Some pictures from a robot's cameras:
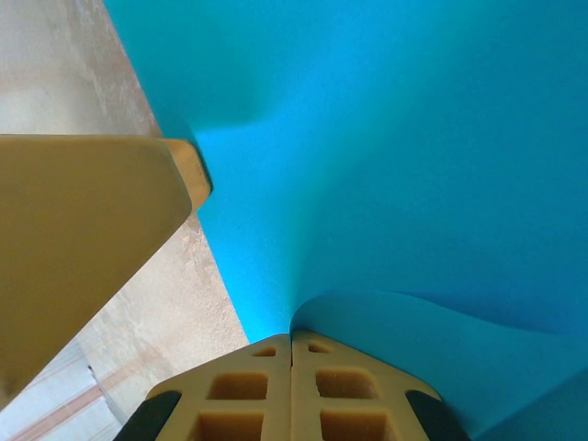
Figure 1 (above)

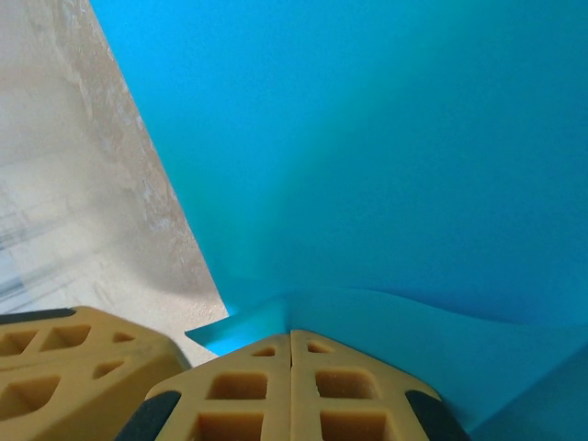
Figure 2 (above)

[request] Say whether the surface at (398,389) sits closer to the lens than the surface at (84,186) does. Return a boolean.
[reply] True
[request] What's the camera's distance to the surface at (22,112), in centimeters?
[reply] 18.0 centimetres.
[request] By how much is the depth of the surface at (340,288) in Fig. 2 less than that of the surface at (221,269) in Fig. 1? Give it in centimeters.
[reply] 3.3 centimetres.
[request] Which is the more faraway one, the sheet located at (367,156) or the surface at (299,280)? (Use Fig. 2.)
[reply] The surface at (299,280).
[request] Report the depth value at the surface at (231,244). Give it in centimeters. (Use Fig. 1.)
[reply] 9.8 centimetres.
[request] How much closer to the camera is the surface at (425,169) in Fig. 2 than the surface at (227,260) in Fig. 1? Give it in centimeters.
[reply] 5.1 centimetres.
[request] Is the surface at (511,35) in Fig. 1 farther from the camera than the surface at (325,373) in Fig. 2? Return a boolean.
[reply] False
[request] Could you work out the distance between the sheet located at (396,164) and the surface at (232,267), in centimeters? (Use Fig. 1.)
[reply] 6.3 centimetres.
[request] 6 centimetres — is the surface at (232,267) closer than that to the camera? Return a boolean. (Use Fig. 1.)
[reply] False
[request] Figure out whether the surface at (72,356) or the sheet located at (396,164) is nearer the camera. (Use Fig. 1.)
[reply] The sheet located at (396,164).
